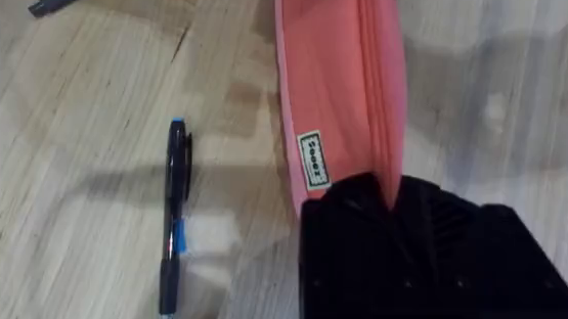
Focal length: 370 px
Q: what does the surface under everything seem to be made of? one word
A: wood
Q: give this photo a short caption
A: black gripper at a pink pouch beside a pen
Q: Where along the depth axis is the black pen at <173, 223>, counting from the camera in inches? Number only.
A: 9.9
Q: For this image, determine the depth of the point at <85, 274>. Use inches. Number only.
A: 9.6
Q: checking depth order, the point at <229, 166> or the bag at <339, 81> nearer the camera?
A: bag at <339, 81>
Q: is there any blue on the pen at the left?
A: yes, there is
